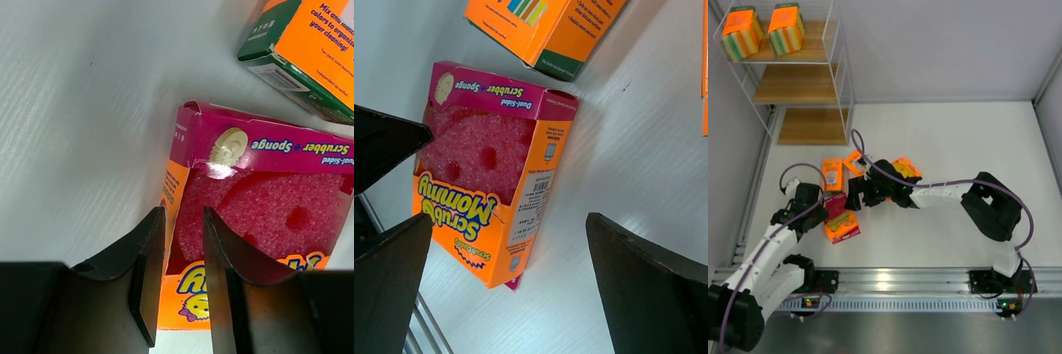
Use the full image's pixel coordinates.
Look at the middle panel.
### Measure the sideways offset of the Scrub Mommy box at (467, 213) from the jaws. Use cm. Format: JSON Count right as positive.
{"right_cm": -2.7}

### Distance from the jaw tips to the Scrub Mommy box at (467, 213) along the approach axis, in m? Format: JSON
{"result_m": 0.025}

